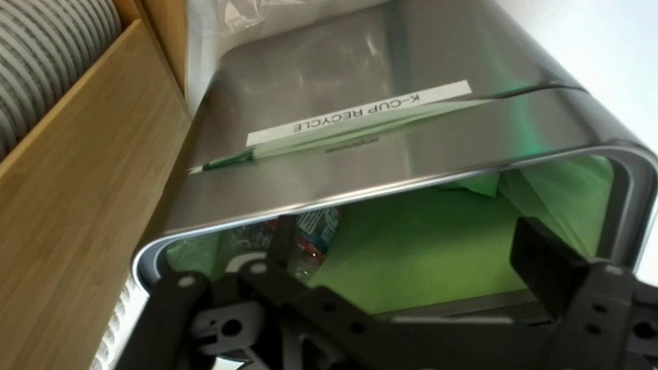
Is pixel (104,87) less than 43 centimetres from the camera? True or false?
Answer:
True.
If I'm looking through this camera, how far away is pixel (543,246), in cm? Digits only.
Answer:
13.7
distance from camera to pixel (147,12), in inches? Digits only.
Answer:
12.1
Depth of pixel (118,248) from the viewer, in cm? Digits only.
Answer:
22.6
